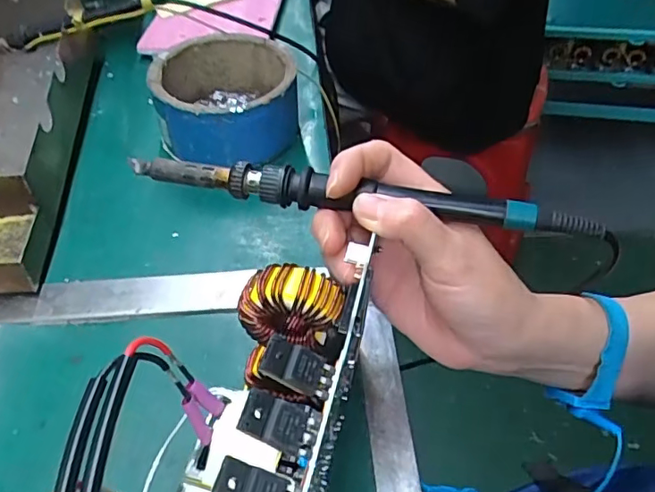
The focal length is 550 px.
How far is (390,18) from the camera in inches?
36.50

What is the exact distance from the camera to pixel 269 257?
406 mm

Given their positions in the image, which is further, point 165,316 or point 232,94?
point 232,94

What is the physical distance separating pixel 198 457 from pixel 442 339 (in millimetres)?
131

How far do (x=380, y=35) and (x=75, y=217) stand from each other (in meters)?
0.730

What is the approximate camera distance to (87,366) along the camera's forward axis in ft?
1.164

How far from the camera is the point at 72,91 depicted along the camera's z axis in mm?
478

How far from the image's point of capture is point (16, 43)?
0.492 m

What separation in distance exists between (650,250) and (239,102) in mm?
1331

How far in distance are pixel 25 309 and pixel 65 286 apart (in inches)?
1.13

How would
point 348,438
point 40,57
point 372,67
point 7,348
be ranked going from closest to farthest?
point 348,438 → point 7,348 → point 40,57 → point 372,67

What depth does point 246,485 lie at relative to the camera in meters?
0.179

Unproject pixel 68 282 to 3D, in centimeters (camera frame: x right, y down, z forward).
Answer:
(-18.3, 2.6, 38.9)

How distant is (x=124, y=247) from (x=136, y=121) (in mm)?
160

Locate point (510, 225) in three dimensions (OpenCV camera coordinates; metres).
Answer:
(0.088, -0.010, 0.263)

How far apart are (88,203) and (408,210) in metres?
0.307

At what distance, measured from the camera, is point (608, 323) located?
301 mm

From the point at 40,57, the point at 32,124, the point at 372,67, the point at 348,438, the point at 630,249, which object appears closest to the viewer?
the point at 348,438

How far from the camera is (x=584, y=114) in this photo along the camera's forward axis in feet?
5.311

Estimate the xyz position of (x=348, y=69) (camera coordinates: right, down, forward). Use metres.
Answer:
(0.043, -0.367, 1.143)

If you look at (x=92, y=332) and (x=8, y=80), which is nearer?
(x=92, y=332)

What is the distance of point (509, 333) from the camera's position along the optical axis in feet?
0.866

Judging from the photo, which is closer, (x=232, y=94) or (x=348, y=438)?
(x=348, y=438)
